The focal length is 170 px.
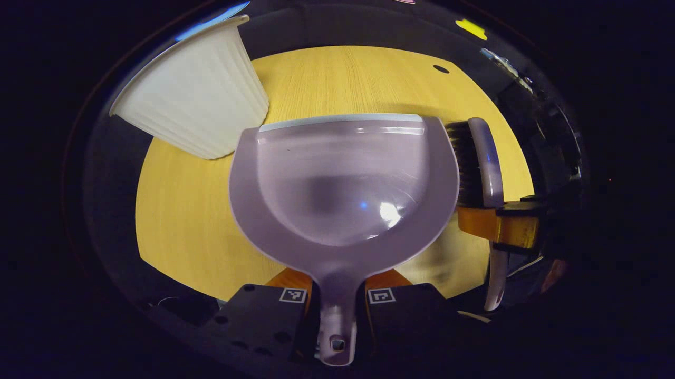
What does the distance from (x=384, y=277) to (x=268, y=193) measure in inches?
5.16

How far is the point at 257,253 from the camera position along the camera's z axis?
165 mm

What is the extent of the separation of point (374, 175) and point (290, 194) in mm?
82

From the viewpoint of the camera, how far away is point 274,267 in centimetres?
16.0

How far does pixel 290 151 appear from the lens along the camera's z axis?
159 mm

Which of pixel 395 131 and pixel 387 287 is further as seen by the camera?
pixel 395 131

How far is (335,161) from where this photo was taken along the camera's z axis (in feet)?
0.517

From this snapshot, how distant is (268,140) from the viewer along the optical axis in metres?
0.159

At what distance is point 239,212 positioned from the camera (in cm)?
12.4

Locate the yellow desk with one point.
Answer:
(179,221)

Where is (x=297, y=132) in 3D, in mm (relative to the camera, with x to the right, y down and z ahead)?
(-39, -67, 154)

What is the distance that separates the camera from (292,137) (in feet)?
0.514

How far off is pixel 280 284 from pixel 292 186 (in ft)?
0.330

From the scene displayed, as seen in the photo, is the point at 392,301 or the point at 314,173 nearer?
the point at 392,301

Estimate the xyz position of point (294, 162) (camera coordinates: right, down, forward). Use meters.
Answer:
(-0.041, -0.033, 0.159)

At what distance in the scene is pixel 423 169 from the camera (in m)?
0.149

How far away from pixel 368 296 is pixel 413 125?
170 millimetres
